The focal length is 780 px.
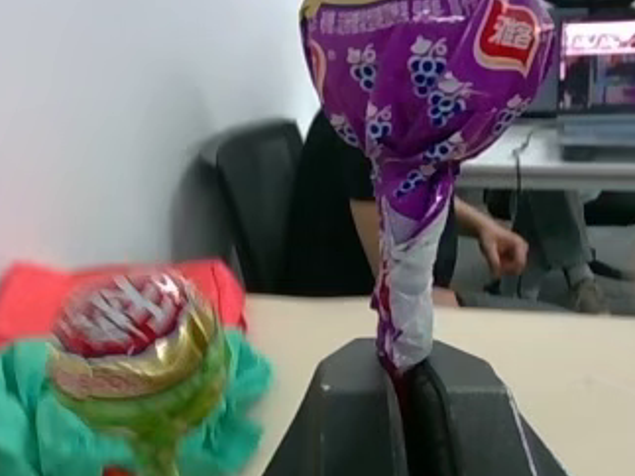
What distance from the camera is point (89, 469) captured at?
0.429 m

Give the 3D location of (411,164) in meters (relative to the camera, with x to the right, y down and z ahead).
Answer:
(0.011, -0.008, 0.091)

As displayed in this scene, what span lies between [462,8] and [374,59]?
11 mm

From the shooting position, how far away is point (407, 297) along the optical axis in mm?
89

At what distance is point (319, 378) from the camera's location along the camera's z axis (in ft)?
0.271

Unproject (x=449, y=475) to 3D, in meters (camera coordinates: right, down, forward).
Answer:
(0.012, 0.021, 0.067)

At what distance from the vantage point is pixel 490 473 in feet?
0.216

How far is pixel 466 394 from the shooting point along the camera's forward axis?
3.06 inches

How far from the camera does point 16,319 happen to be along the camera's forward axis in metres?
0.649

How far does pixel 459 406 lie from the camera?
0.076 m

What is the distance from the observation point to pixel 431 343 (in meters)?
0.090

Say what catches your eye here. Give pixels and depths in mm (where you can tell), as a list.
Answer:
- green lollipop (138, 351)
- purple lollipop (419, 42): 87 mm
